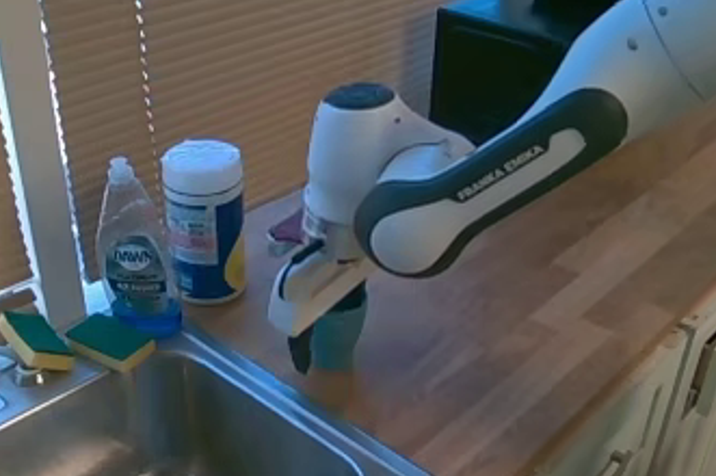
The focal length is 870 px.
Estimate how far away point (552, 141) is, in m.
0.71
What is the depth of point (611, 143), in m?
0.71
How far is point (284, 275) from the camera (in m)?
0.89
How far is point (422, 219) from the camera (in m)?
0.77
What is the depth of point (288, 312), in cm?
91.9
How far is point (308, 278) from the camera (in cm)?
90.6
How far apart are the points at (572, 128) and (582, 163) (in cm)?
3.2
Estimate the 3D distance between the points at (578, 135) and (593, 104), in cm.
2.7
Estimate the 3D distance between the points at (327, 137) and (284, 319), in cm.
20.1
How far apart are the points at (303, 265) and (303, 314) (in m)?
0.06
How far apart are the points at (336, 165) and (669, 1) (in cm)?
32.7
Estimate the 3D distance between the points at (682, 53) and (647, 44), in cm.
2.6
